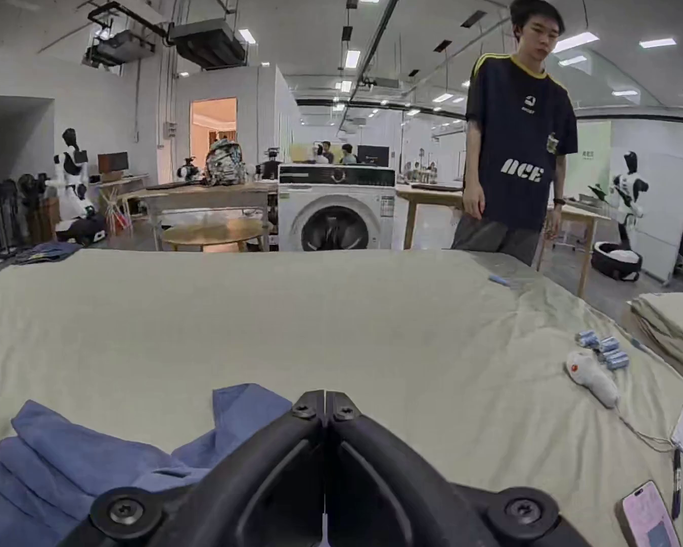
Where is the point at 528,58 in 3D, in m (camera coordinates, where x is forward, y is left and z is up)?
(0.735, -0.722, 0.797)

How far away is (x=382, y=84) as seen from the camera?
683.4 centimetres

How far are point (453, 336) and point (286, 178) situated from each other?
3.623 ft

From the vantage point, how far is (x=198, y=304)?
57.0 cm

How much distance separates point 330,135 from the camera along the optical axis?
729.3 centimetres

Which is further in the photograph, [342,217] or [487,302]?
[342,217]

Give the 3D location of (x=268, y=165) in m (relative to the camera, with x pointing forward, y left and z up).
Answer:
(2.560, 0.692, 1.034)

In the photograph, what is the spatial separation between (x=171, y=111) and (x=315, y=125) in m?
3.848

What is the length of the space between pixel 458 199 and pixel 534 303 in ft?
3.096

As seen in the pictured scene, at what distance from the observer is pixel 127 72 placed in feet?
12.812

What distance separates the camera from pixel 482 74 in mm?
829

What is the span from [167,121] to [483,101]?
20.880ft

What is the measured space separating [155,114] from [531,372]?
6.633 metres

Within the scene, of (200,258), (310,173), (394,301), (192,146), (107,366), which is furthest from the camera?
(192,146)

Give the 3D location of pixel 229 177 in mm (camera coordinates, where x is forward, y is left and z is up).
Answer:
(1468, 623, 534)

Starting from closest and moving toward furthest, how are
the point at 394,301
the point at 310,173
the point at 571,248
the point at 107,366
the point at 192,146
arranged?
the point at 107,366 → the point at 394,301 → the point at 310,173 → the point at 571,248 → the point at 192,146

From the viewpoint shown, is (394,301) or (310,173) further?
(310,173)

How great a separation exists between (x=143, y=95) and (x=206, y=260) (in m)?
6.134

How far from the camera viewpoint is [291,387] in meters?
0.375

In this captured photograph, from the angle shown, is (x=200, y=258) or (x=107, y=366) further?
(x=200, y=258)

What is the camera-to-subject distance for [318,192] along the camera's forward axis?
1.348 meters

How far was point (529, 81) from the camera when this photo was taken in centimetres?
76.9

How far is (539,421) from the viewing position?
0.301m
